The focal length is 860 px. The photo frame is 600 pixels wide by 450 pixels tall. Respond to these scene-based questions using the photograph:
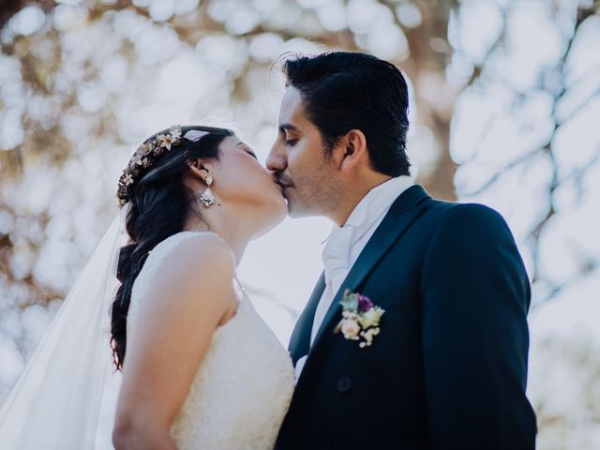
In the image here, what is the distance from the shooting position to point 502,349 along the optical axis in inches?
108

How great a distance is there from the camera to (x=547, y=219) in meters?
7.56

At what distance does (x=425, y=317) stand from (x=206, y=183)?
1.22 m

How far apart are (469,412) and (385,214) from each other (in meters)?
1.08

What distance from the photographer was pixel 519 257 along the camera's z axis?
302cm

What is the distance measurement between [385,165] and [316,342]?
42.9 inches

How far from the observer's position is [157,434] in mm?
2842

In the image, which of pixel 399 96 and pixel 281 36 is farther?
pixel 281 36

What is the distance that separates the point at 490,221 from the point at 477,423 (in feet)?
2.38

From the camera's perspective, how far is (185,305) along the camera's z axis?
293 cm

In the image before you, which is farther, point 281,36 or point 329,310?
point 281,36

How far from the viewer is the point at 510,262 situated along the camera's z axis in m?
2.92

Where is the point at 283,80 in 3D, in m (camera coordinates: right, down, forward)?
(-0.08, -0.71, 4.23)

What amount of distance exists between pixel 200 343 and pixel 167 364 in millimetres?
146

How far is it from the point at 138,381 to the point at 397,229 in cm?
114

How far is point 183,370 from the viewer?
2.91 m

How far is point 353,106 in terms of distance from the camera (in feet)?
12.9

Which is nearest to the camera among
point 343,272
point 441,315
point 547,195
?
point 441,315

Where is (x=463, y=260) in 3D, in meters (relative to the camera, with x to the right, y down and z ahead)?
(0.55, 0.12, 2.90)

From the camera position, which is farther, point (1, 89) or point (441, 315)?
point (1, 89)

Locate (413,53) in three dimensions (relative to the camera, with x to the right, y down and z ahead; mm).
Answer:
(1043, -1567, 7879)

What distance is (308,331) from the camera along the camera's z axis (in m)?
3.67

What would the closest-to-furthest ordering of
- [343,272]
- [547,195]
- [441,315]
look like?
1. [441,315]
2. [343,272]
3. [547,195]
